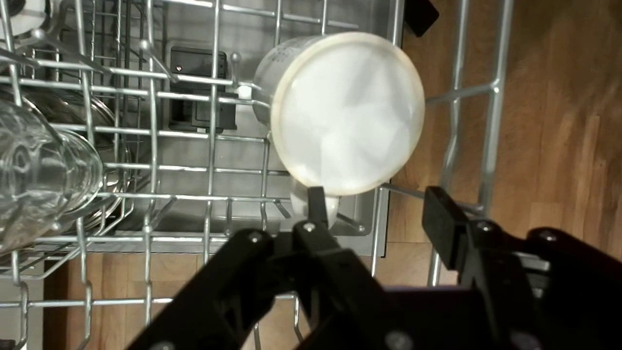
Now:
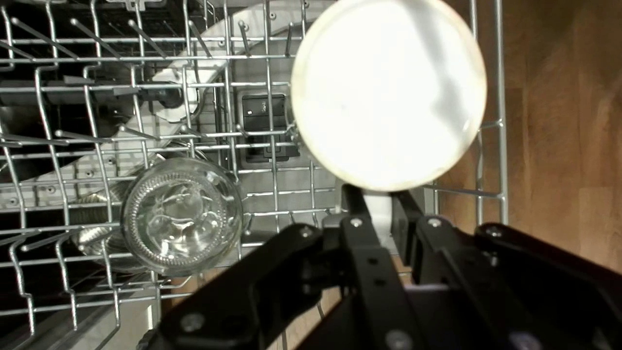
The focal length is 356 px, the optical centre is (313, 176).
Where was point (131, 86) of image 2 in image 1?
out of view
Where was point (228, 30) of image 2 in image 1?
out of view
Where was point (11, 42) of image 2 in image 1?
out of view
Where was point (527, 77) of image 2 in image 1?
hidden
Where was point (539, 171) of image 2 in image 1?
[496, 180]
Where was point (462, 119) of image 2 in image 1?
moved
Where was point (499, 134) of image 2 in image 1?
[491, 109]
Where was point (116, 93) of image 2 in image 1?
out of view
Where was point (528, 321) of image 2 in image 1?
on the gripper
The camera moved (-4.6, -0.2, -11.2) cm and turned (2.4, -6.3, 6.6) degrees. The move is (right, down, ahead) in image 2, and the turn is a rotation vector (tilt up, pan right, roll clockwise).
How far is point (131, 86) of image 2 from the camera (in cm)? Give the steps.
In image 1: out of view, so can't triangulate
Depth by eye ≈ 33.6 cm
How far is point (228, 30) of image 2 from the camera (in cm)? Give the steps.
In image 1: out of view, so can't triangulate
Depth by eye ≈ 38.7 cm
